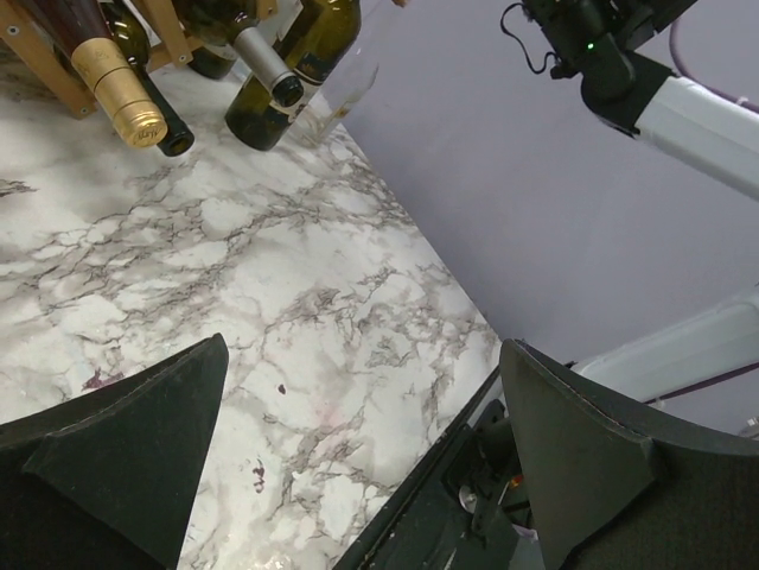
<question>How far left or right of the fingertips is the wine bottle near (219, 23)?
A) 14 centimeters to the left
B) 14 centimeters to the right</question>
<answer>A) 14 centimeters to the left</answer>
<question>Test item: indicate whether the gold foil cap near (99, 59) is located left or right of the gripper.
A) right
B) left</question>
<answer>B) left</answer>
<question>Is the wine bottle near (219, 23) beyond where the jaws end up after a 15 centimeters advance along their pointing direction?
A) No
B) Yes</question>
<answer>B) Yes</answer>
<question>Approach-axis distance from fingertips to the gold foil cap near (99, 59), please.
A) 86 centimeters
B) 43 centimeters
C) 10 centimeters
D) 21 centimeters</question>
<answer>D) 21 centimeters</answer>
